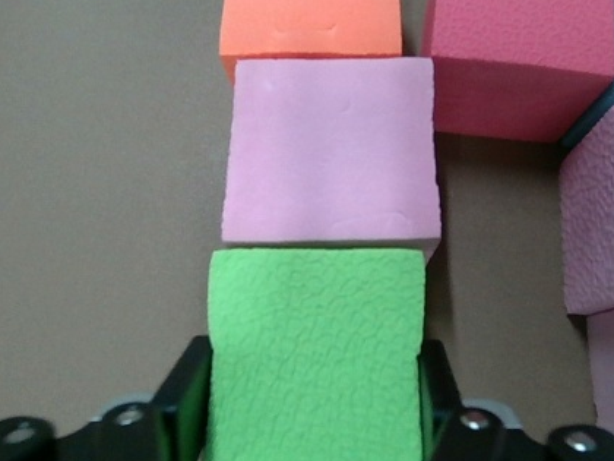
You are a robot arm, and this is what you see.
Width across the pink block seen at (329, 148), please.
6.1 centimeters

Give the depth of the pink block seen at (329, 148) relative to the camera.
17.0 centimeters

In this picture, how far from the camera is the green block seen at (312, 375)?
14.5 centimeters

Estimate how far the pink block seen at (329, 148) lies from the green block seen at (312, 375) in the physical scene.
6.4 centimeters

